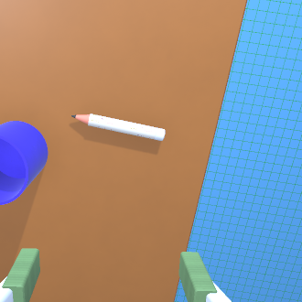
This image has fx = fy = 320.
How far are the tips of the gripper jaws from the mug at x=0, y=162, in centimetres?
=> roughly 33.2 centimeters
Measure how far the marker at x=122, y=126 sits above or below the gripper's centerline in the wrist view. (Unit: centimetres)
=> Looks like 1.8 centimeters up.
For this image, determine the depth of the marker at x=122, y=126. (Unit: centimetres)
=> That's 40.3 centimeters.
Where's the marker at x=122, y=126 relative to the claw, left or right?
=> Right, I think.
